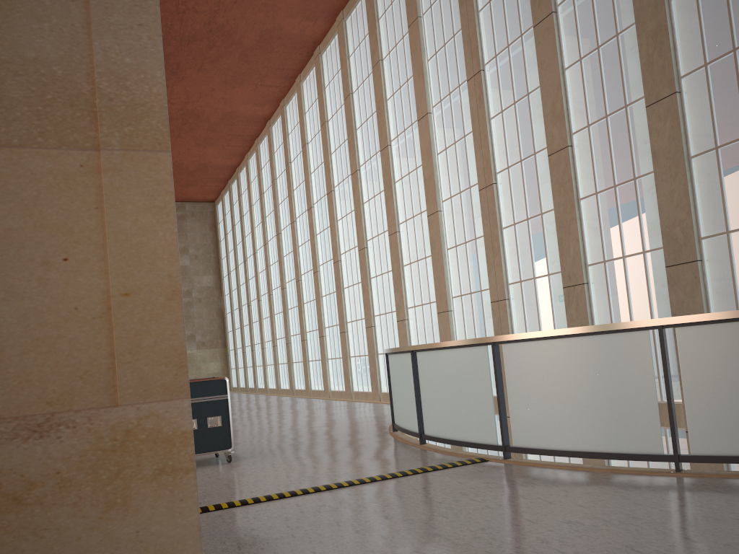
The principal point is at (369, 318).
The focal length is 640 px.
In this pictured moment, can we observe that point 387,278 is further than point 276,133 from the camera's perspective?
No

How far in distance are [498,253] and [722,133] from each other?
7.55 m

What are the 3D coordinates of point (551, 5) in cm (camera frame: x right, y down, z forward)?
(466, -801, 1632)

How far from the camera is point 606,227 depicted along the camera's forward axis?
1529 cm

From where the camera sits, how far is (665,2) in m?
13.2

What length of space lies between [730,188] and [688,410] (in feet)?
23.3

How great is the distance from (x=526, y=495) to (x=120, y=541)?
162 inches

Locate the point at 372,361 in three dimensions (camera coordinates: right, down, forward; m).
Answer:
(0.14, 1.87, 28.25)

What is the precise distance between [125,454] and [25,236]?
1.85 m

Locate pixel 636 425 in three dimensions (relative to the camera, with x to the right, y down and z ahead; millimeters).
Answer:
(3152, 1263, 7528)

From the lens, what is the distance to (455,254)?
21.6 meters

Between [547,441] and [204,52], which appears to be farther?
[204,52]

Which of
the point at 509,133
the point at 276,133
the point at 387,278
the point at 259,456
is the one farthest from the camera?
the point at 276,133

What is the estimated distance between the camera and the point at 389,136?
2549 cm

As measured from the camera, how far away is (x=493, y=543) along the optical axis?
17.5ft

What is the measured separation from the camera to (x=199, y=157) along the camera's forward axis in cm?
4685

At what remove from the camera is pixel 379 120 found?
85.5ft

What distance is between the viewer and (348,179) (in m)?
29.8

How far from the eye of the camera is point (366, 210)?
92.3 ft

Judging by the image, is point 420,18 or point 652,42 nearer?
point 652,42

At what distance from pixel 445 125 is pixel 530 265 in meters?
6.55

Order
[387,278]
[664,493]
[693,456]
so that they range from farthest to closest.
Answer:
[387,278], [693,456], [664,493]

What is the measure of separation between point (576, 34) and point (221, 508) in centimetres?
1416
